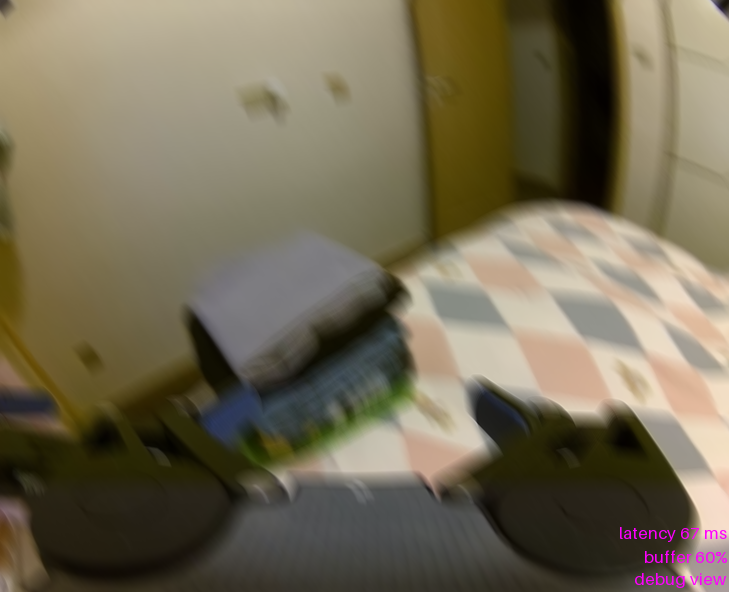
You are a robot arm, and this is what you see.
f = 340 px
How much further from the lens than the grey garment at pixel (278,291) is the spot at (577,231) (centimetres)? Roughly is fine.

47 cm

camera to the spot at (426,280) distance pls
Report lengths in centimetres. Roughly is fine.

76 cm

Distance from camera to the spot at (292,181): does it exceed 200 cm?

No

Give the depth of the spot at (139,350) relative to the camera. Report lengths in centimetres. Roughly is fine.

125 cm

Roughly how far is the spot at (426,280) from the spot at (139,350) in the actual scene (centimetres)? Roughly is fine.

125 cm

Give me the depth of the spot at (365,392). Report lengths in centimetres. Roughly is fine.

46 cm

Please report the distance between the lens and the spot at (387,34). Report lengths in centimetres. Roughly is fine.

124 cm

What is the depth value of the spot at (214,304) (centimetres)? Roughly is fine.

43 cm

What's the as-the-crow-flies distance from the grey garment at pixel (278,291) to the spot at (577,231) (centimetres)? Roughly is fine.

93 cm

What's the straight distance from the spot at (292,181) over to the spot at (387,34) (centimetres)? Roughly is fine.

89 cm

